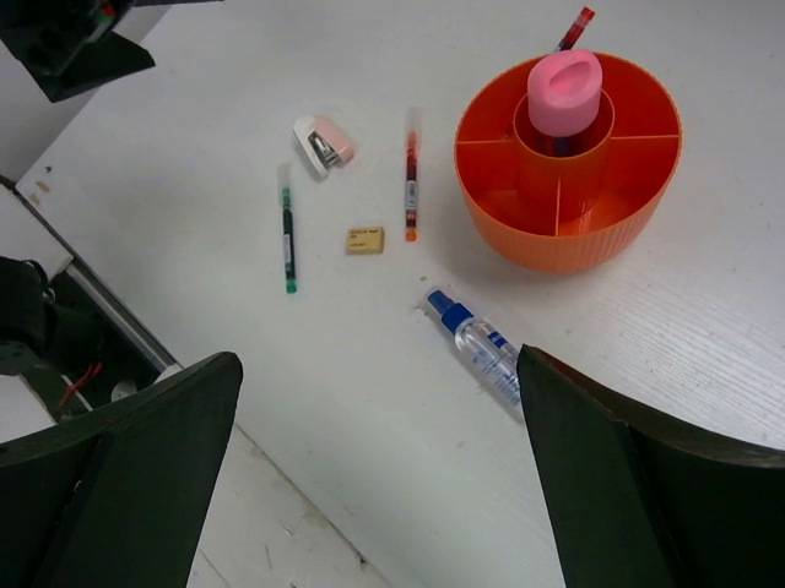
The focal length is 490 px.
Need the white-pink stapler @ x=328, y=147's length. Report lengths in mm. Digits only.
59
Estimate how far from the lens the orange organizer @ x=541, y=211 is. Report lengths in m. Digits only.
0.36
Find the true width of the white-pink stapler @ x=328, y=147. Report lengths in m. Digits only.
0.04
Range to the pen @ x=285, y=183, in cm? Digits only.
50
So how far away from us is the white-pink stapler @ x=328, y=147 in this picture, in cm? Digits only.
47
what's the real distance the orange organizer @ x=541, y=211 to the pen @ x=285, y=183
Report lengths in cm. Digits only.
27
